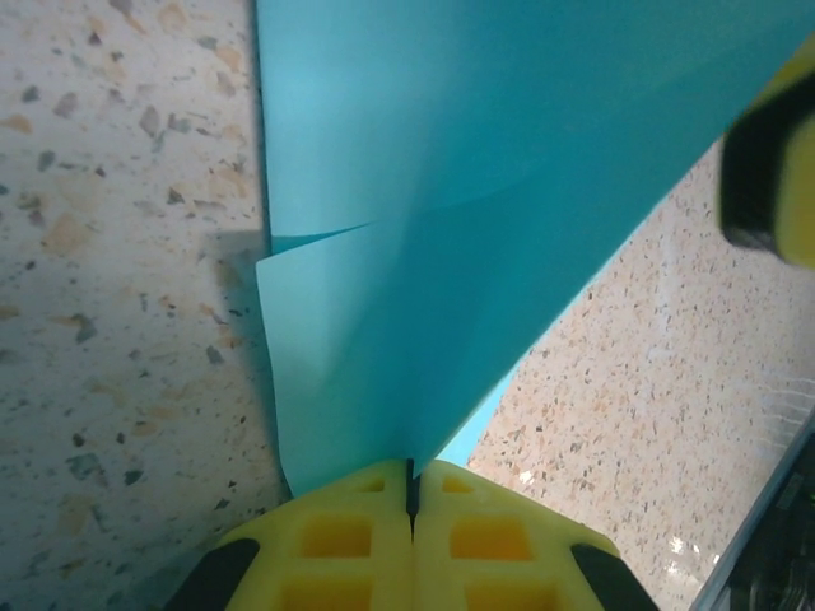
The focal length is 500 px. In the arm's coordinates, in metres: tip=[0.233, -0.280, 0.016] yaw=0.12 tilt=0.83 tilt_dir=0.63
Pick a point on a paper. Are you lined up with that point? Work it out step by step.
Paper: at (493, 140)
Going straight down, the gripper lands at: (390, 475)
Error right in the picture ≈ 0.019 m
Error up in the picture ≈ 0.066 m
Picture right, in the arm's axes = (cos(yaw), sin(yaw)) = (cos(0.12), sin(0.12)) = (0.993, 0.120)
Picture up, in the arm's axes = (-sin(yaw), cos(yaw)) = (-0.120, 0.993)
Move = error right * picture right + error up * picture up = 0.019 * (0.993, 0.120) + 0.066 * (-0.120, 0.993) = (0.011, 0.068) m
Target = tip + move = (0.233, -0.280) + (0.011, 0.068) = (0.244, -0.212) m
Distance to move = sqrt(0.011^2 + 0.068^2) = 0.069 m
Lined up (within 0.02 m)? 0.069 >= 0.02, so no
